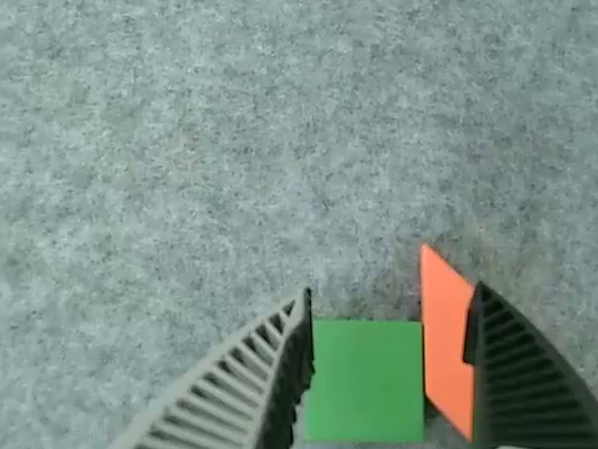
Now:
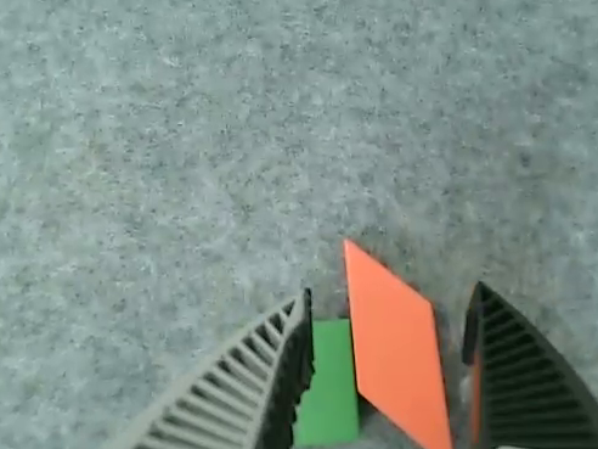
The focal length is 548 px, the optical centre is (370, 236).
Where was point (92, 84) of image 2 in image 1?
[185, 63]
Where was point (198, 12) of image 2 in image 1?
[294, 3]
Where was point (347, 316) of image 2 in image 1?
[417, 319]
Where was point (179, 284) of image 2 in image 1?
[255, 269]
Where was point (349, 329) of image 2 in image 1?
[421, 332]
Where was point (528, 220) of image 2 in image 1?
out of view
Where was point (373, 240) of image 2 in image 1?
[448, 247]
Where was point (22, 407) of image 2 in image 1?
[97, 372]
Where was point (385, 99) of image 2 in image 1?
[470, 109]
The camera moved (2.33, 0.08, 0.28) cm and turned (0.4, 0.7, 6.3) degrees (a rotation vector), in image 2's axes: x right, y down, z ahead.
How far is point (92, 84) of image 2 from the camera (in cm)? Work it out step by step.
Same point in image 1: (185, 63)
Lens distortion: small
With the camera's turn undone = (185, 63) rotated by (-0.4, -0.7, -6.3) degrees = (160, 88)
Parallax in x = 160 - 92 = 68 px
Pixels from centre = 160 - 370 = -210 px
Depth = (focal length * move right - pixels from centre * move ahead) / parallax = (548 * 2.33 - (-210) * 0.28) / 68 = (1276.84 - (-58.8)) / 68 = 1335.64 / 68 = 19.6 cm
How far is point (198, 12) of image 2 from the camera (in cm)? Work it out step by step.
Same point in image 1: (294, 3)
Lens distortion: small
With the camera's turn undone = (294, 3) rotated by (-0.4, -0.7, -6.3) degrees = (263, 17)
Parallax in x = 263 - 198 = 65 px
Pixels from centre = 263 - 370 = -107 px
Depth = (focal length * move right - pixels from centre * move ahead) / parallax = (548 * 2.33 - (-107) * 0.28) / 65 = (1276.84 - (-29.96)) / 65 = 1306.8 / 65 = 20.1 cm
